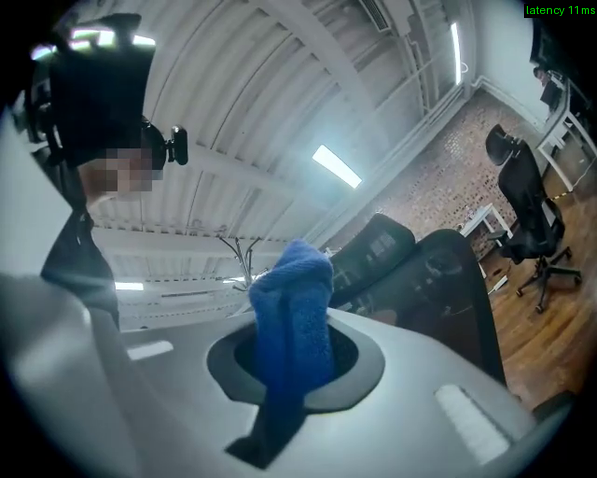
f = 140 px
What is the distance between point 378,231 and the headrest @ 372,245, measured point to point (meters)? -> 0.04 m
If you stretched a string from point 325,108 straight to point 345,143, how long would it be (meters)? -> 0.74 m
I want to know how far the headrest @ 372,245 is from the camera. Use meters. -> 0.39 m
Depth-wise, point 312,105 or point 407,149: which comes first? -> point 312,105
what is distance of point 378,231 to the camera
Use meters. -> 0.38 m
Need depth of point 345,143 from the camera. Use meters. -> 2.05 m
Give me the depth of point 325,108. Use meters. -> 1.47 m
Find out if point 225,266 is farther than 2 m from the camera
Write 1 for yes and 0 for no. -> 1
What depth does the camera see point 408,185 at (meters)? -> 2.26 m
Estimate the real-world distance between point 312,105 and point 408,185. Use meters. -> 2.23 m
